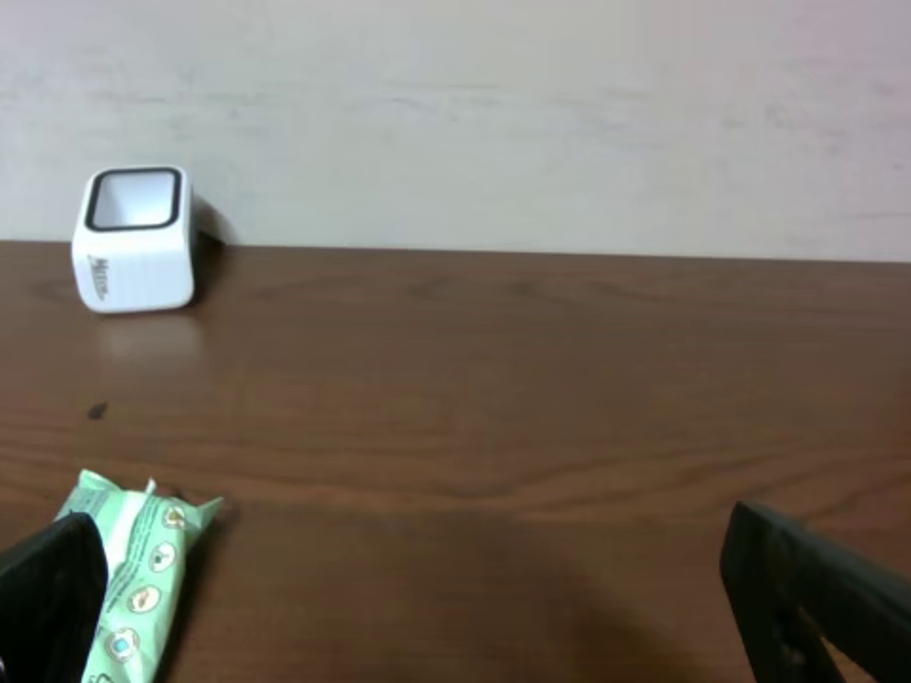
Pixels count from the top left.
The forward distance from the fingertips along the gripper's pointing direction to the pale green packet is 13.4 centimeters.
The left/right displacement of the pale green packet relative to the tool tip is 11.0 centimeters to the left.
